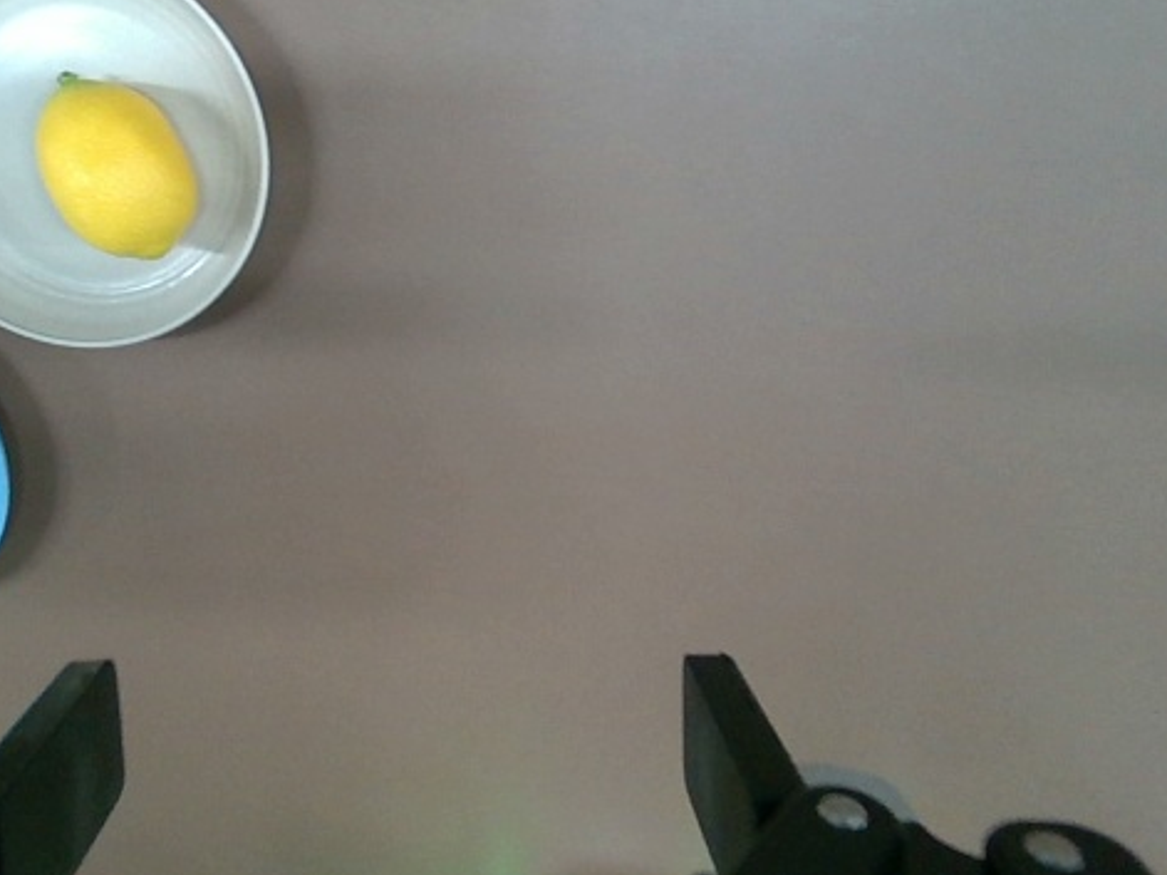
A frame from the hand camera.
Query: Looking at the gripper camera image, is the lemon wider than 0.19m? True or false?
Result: false
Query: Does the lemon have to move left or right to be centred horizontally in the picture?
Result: right
